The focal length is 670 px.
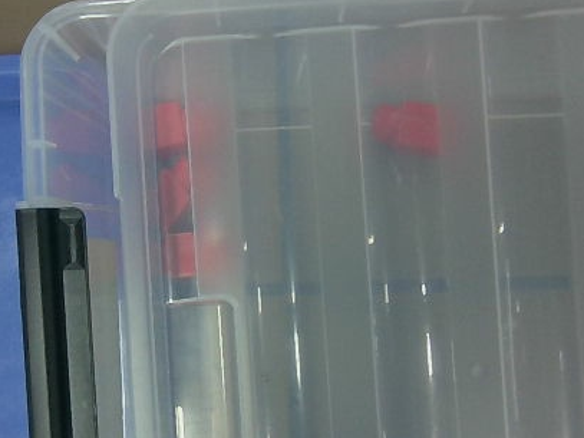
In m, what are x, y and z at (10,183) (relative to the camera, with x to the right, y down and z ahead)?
(-0.210, -0.027, 0.484)

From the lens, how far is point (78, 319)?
31.8 centimetres

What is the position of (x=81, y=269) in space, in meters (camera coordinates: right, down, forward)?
(-0.104, 0.025, 0.320)

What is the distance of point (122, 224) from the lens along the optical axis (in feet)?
1.028

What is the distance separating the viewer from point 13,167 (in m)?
0.484

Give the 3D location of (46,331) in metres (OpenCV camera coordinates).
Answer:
(-0.119, 0.054, 0.312)

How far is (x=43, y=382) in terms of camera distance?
31.0 cm

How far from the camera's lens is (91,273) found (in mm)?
326

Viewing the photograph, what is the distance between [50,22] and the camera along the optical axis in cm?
32.5

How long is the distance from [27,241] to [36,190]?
27 mm

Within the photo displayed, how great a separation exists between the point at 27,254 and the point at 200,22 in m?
0.142

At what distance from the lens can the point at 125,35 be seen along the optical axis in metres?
0.324

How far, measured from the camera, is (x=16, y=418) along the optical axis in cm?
47.6

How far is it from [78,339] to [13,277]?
0.194m

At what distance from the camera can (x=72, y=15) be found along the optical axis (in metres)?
0.326
